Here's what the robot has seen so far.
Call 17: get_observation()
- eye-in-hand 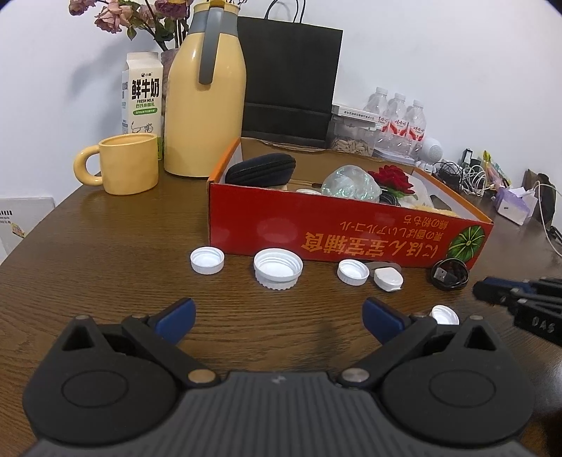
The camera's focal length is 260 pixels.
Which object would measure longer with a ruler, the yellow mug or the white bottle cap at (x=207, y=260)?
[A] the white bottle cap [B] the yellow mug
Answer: [B]
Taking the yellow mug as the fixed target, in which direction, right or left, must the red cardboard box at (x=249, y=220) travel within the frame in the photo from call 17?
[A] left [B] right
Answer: [A]
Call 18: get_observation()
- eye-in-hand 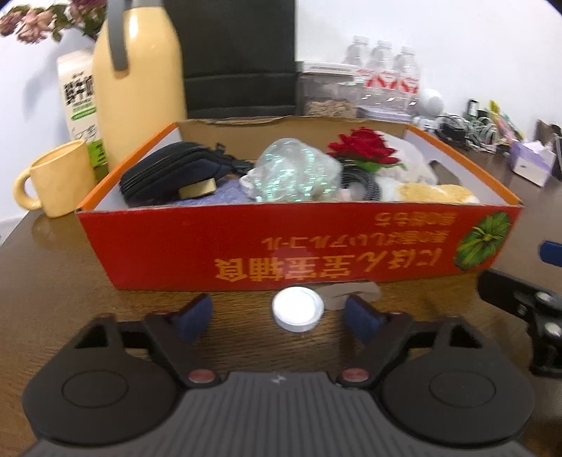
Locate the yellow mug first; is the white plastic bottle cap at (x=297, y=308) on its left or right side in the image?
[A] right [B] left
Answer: [A]
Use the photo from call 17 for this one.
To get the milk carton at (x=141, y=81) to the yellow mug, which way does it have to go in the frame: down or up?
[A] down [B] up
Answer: [A]
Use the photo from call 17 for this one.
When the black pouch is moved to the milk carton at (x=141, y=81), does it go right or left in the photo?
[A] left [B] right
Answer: [A]
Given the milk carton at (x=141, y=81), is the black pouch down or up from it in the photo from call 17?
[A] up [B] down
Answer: [B]
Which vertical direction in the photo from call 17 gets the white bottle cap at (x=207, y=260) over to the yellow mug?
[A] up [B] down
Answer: [A]
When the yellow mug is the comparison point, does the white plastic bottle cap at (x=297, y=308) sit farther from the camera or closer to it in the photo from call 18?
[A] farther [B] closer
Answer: [B]
